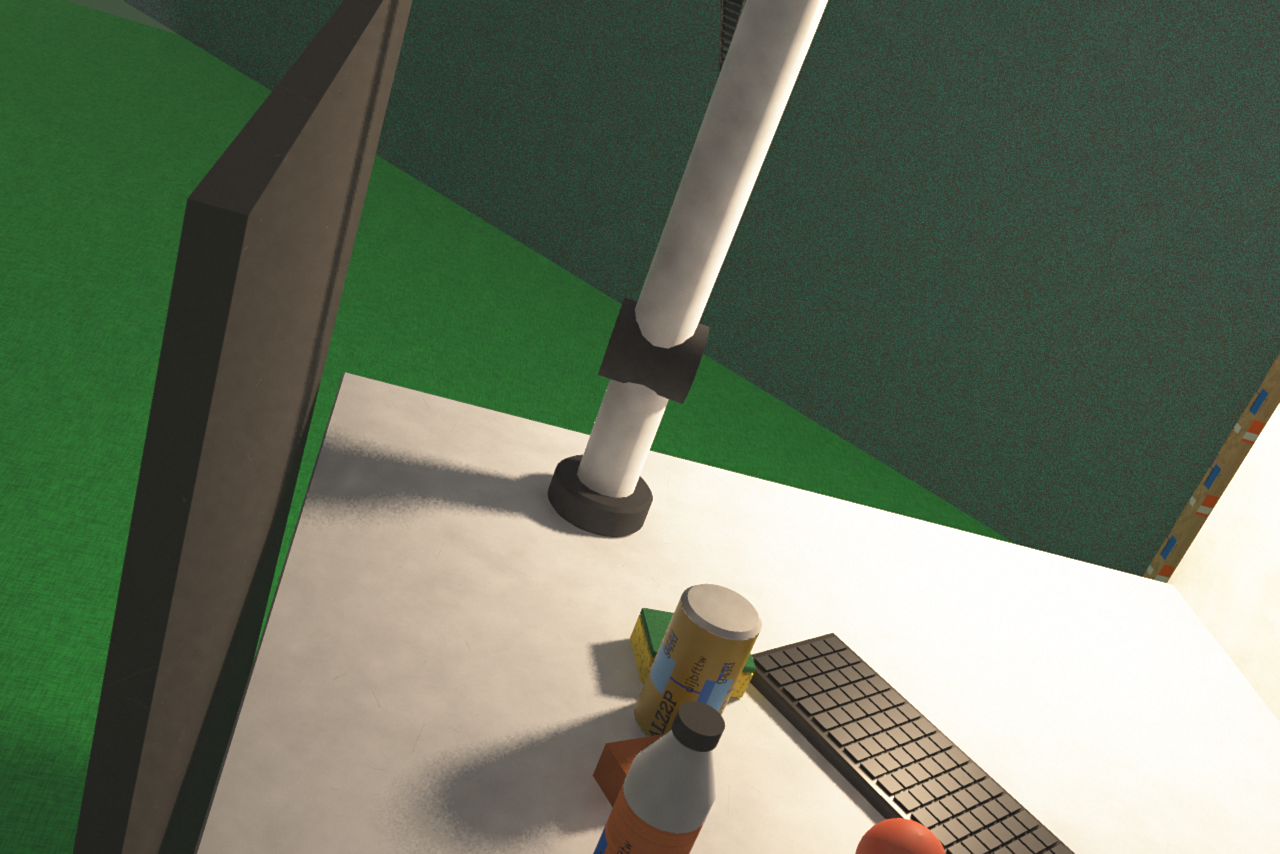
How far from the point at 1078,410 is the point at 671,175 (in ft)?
4.444

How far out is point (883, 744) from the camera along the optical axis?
1.046 metres

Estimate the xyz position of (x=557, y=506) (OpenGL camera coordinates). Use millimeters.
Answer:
(-81, -78, -1227)

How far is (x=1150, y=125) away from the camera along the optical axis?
2912 millimetres

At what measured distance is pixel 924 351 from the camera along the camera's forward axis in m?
3.340

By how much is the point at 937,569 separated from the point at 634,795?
2.369 ft

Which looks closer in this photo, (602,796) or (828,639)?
(602,796)

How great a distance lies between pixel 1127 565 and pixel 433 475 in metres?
2.410

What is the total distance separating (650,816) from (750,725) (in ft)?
0.977

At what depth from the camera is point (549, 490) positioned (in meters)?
1.246

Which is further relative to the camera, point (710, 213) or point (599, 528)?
point (599, 528)

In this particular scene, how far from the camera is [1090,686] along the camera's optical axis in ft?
4.195

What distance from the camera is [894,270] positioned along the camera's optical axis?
334.6 centimetres

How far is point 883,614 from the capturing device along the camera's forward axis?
1269mm

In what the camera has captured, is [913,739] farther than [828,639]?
No

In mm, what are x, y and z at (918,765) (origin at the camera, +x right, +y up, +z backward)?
(232, -282, -1037)

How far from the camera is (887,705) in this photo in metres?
1.099
